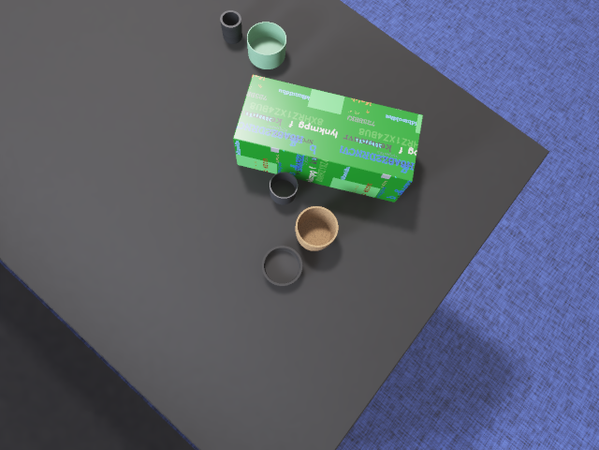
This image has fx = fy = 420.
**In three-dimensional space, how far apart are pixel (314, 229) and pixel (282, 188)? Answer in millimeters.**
79 mm

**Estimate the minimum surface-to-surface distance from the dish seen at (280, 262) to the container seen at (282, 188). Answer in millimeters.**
66 mm

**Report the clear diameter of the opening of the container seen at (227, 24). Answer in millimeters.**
27 mm

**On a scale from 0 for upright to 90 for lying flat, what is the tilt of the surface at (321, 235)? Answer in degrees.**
90°

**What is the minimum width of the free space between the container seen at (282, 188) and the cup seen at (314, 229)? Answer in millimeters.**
30 mm

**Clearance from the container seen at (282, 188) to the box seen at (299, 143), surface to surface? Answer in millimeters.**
6 mm

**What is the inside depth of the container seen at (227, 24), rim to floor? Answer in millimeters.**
36 mm

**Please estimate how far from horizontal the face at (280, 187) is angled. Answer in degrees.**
0°

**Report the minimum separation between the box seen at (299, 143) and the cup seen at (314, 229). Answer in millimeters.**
50 mm

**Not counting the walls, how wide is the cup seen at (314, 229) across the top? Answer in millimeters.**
54 mm

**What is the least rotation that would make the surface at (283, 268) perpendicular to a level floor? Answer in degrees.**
90°

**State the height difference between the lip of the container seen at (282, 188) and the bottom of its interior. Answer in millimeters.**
27 mm

